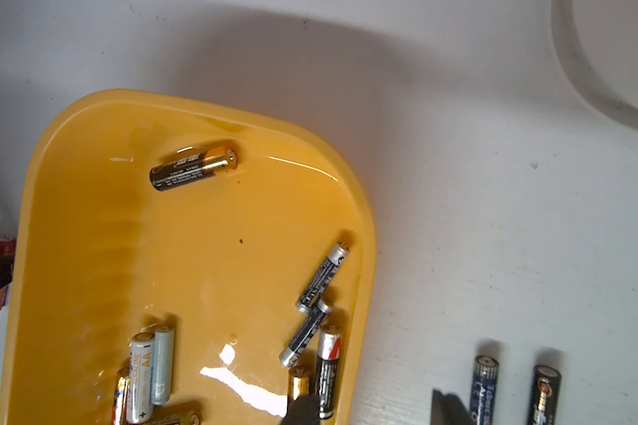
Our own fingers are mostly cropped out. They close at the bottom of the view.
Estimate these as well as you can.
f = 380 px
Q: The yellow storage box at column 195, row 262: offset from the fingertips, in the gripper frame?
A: Left 108 millimetres, down 46 millimetres, forward 126 millimetres
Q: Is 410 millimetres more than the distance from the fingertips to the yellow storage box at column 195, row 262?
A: Yes
